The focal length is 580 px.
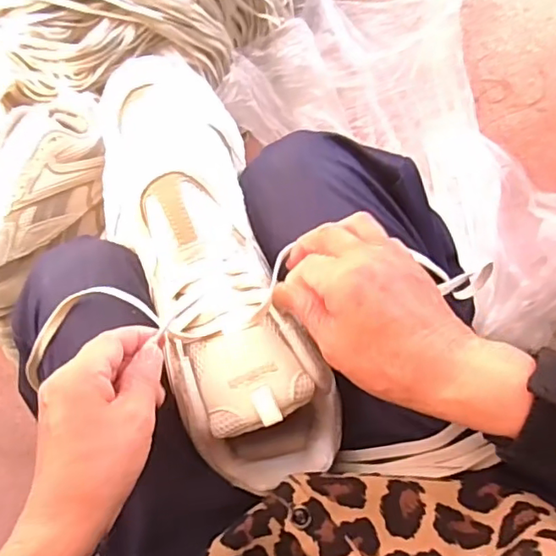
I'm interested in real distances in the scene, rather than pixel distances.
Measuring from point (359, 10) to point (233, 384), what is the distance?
2.602 ft

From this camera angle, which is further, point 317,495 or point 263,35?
point 263,35

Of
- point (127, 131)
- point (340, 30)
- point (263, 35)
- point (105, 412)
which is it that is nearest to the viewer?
point (105, 412)

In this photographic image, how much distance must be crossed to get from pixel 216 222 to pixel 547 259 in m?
0.590

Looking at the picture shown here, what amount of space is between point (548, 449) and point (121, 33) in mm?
611

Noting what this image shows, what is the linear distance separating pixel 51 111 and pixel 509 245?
0.636m

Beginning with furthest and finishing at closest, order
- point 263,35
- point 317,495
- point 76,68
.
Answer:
point 263,35 > point 76,68 > point 317,495

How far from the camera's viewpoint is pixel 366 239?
1.117ft

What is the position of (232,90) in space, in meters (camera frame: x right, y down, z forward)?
(-0.058, -0.229, 0.714)

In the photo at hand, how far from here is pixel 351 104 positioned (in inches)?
34.85

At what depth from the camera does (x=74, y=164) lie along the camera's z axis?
0.600m

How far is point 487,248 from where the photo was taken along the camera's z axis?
2.553 ft

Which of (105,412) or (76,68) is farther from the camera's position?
(76,68)

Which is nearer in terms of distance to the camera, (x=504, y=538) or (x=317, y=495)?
(x=504, y=538)

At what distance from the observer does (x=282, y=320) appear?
350 mm

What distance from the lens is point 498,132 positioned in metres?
0.897

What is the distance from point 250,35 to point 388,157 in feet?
1.528

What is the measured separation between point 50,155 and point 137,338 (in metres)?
0.339

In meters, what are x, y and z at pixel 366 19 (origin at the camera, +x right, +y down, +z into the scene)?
(0.135, -0.400, 0.932)

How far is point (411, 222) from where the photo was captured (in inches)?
16.95

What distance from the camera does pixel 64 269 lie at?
38.3 cm

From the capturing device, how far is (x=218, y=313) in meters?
0.345

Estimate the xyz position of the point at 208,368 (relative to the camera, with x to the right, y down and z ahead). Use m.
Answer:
(-0.042, 0.054, 0.340)
